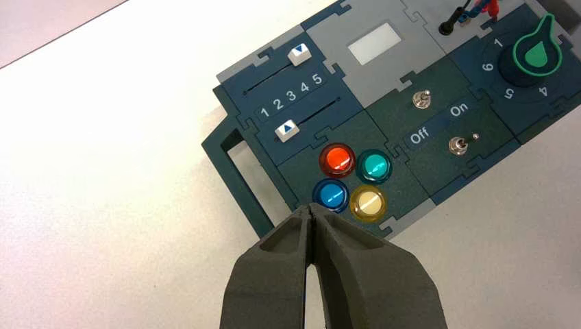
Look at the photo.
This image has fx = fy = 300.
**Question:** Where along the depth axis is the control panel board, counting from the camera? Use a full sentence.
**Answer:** The camera is separated from the control panel board by 28.1 cm.

